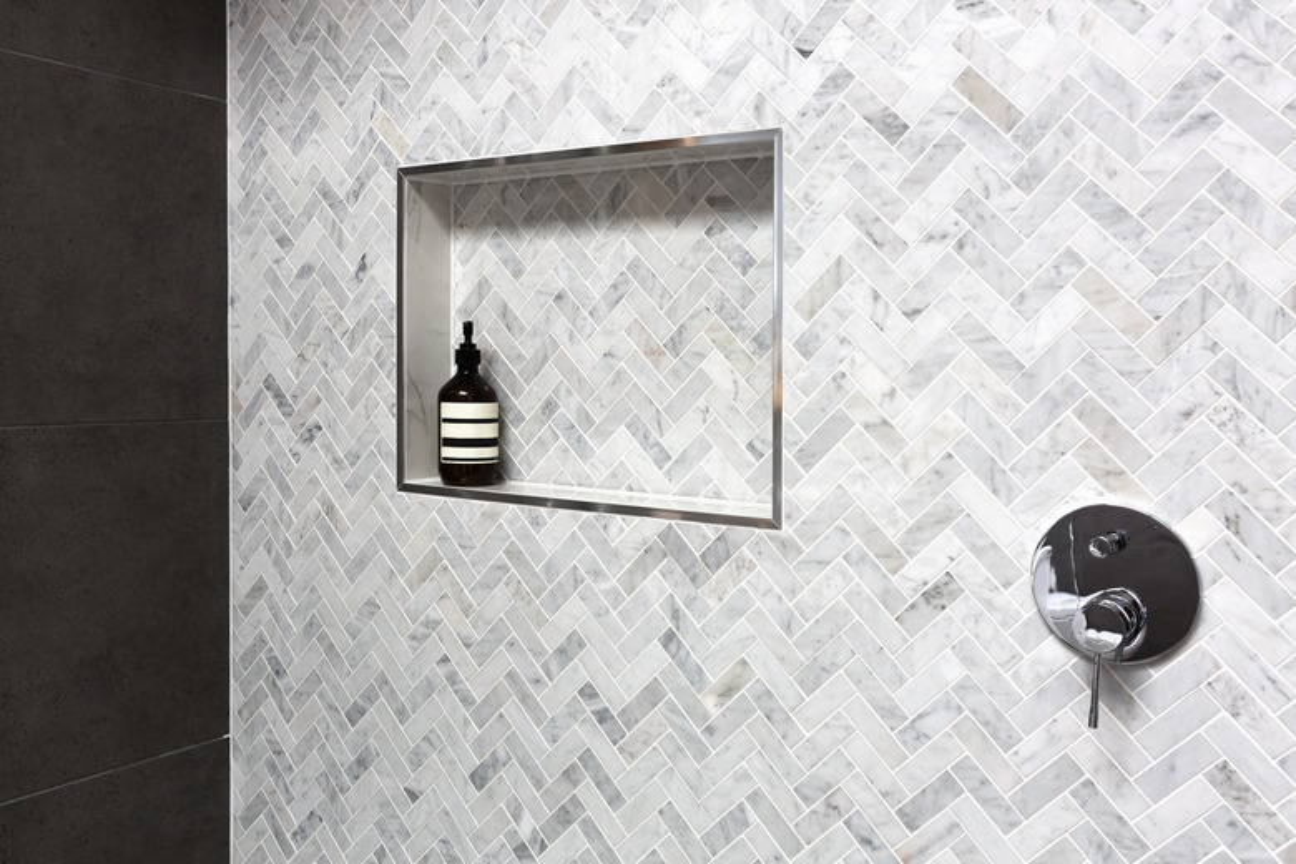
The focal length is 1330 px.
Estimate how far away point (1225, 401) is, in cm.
112.2
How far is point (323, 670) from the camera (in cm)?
165.7
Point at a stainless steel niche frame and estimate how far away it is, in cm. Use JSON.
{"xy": [439, 319], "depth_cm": 163.2}
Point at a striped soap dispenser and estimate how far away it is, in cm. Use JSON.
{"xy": [469, 422], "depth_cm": 155.7}
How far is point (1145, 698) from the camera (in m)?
1.15
